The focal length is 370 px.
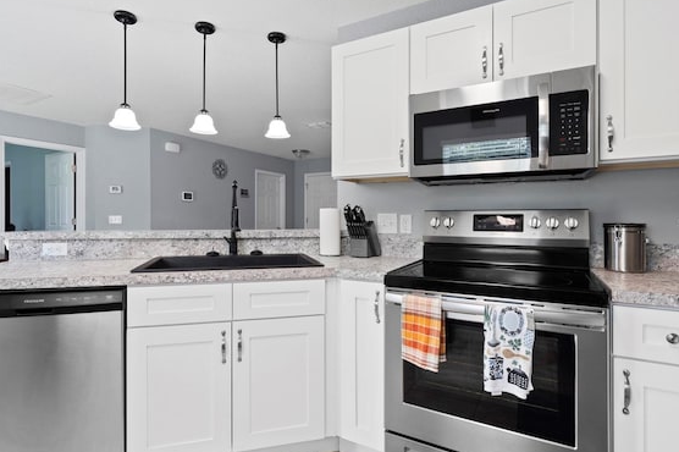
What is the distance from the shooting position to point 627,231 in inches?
63.7

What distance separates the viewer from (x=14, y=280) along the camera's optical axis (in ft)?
4.76

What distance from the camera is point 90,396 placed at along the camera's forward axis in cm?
152

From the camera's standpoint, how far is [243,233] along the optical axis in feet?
7.46

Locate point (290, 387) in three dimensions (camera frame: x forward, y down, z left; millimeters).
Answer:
(1744, 763, 235)

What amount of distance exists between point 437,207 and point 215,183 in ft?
16.1

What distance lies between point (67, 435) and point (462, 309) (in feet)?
5.52

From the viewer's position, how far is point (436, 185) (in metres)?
2.09

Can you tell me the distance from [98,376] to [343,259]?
49.4 inches

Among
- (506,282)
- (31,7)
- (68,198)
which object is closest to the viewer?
(506,282)

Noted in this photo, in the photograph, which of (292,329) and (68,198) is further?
(68,198)

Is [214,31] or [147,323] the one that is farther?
[214,31]

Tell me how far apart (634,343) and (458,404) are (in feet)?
2.08

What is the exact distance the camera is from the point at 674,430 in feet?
3.94

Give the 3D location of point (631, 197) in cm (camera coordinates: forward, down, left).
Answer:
(172, -13, -133)

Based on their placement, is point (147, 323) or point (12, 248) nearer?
point (147, 323)

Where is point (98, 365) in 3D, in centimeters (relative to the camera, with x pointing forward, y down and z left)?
(152, 58, 101)

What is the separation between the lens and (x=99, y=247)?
6.87 feet

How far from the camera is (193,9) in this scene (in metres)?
2.19

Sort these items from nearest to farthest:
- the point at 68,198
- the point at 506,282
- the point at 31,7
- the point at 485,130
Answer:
1. the point at 506,282
2. the point at 485,130
3. the point at 31,7
4. the point at 68,198

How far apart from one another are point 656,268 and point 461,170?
937 millimetres

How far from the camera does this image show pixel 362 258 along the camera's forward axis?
2151 millimetres

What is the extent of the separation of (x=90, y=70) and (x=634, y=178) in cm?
393
